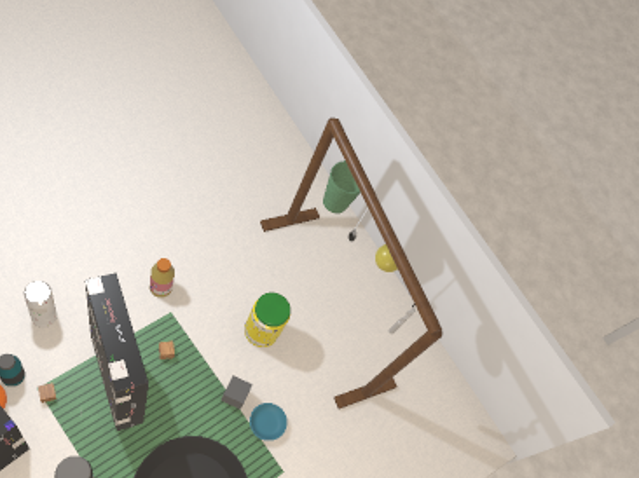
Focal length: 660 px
The distance from the can at (41, 304) to point (171, 468) is 0.4 meters.
The distance from point (185, 450) to point (152, 327) is 0.3 meters.
The distance from point (6, 358) to point (130, 395) is 0.3 meters.
The distance from point (341, 403) to point (451, 403) is 0.3 meters.
The depth of the can at (41, 304) is 1.3 meters.
